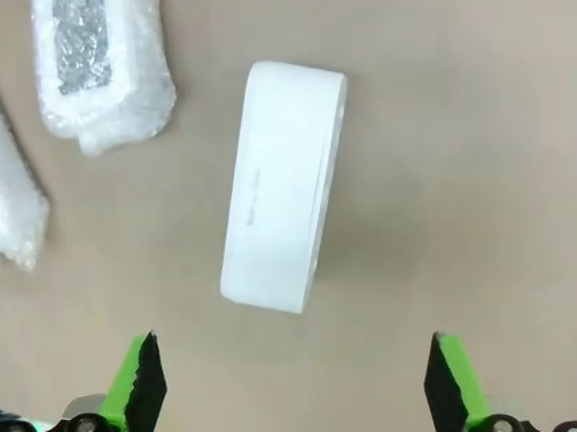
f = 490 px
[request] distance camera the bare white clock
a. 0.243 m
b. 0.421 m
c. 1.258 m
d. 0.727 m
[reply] a
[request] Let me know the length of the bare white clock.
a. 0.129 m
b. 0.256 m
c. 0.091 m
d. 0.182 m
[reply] a
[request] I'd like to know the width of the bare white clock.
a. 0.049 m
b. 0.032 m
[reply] a
